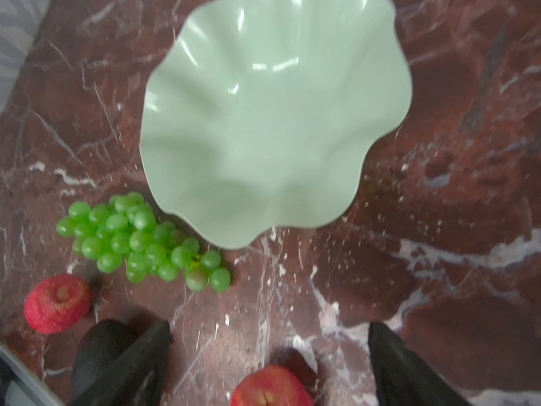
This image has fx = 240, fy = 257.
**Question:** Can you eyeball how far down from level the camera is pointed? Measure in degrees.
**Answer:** 66 deg

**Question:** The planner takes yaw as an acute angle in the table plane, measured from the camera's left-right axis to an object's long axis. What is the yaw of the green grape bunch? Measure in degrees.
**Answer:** 18 deg

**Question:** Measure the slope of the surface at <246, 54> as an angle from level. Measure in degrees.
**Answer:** 54 deg

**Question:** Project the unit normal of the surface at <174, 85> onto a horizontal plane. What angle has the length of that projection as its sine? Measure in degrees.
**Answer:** 50 deg

